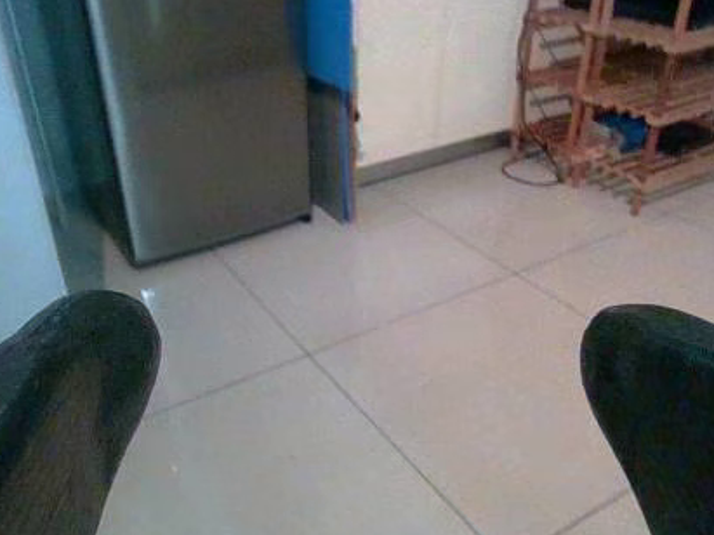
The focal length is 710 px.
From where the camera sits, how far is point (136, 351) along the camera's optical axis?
3.72 inches

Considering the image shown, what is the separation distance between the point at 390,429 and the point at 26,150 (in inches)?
26.42

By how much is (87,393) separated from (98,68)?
4.374ft

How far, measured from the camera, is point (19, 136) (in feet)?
2.733

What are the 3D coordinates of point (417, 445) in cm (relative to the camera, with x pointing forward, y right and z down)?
(109.8, 9.2, 27.5)

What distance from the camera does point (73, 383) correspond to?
2.97 inches

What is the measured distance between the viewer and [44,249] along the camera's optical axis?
0.907 metres

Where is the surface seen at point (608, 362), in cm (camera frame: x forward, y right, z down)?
(10.0, 3.5, 1.3)

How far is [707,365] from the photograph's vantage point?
0.259 ft

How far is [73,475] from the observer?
76 mm

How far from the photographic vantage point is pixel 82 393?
0.254ft

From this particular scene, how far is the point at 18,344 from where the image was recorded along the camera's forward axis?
78 millimetres

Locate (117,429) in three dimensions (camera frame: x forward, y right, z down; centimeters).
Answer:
(9.0, -3.1, 2.1)

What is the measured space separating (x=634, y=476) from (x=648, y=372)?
0.048ft

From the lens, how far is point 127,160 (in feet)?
4.510

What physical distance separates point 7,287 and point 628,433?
3.109 feet

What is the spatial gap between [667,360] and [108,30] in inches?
52.20
